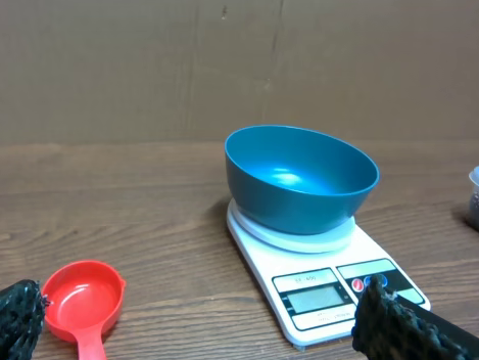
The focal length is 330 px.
Operator: For this image, determine the depth of the bowl seen at <302, 177>. (Unit: mm)
Robot: approximately 438mm
Operator: Does the bowl seen at <302, 177> surpass 80mm in width? Reply YES or NO.
Robot: YES
Operator: Distance between the scale seen at <314, 269> and the orange-red scoop seen at <85, 286> please
(Unit: mm)
Robot: approximately 215mm
